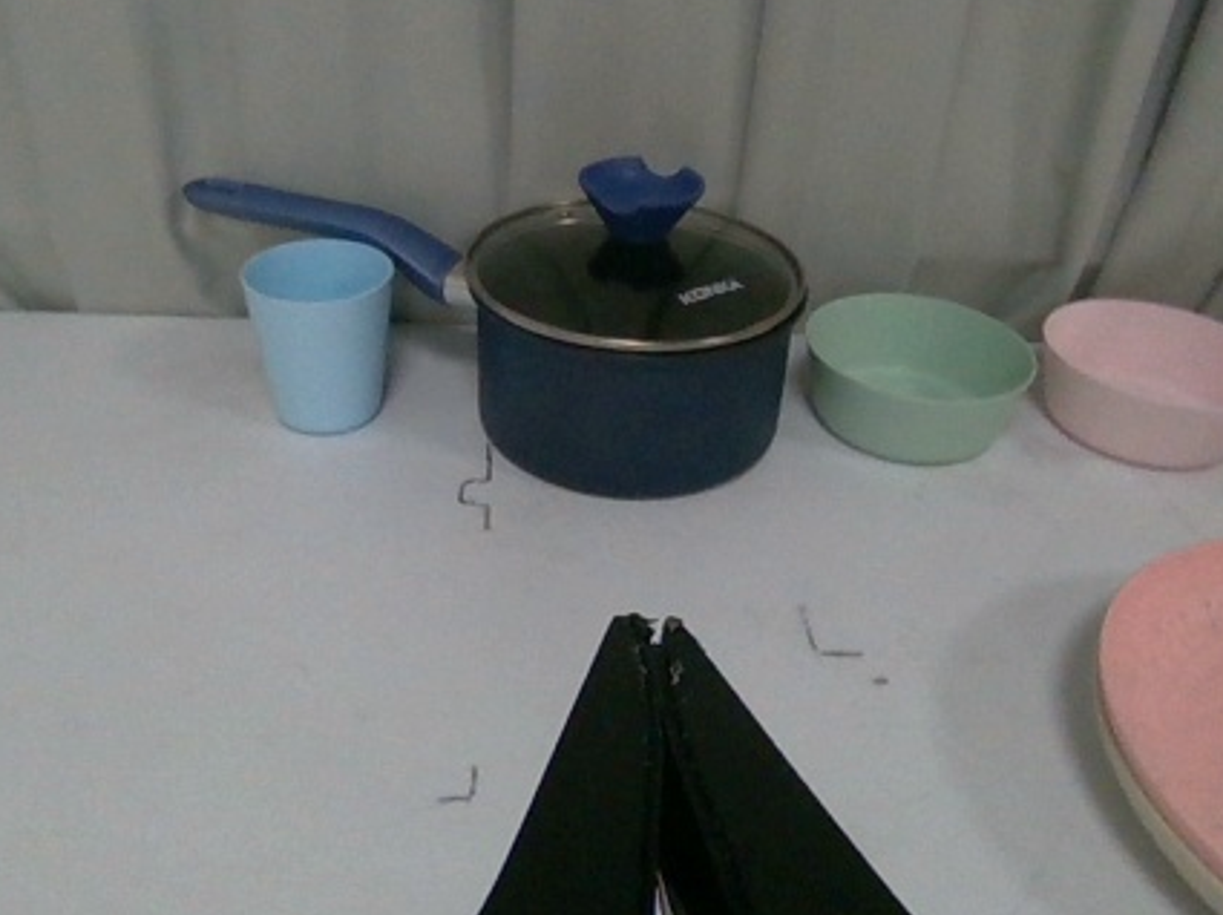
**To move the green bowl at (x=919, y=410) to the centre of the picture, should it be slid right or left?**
Left

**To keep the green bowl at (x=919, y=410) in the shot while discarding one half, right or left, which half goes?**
Left

